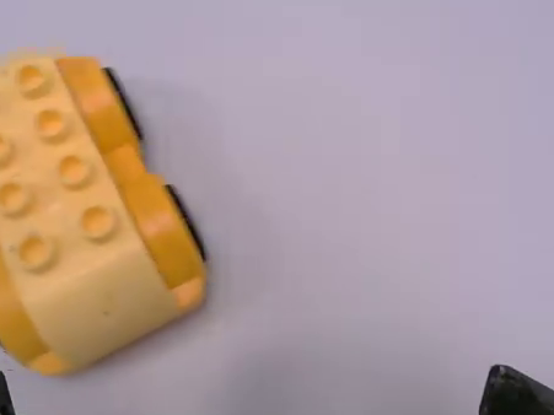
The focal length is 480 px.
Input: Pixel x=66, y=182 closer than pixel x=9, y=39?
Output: yes
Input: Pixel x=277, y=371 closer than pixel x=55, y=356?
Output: no
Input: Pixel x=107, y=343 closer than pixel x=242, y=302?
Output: yes
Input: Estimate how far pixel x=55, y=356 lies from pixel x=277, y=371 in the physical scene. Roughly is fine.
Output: That's roughly 6 cm.
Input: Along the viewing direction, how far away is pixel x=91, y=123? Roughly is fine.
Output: It's roughly 14 cm from the lens.
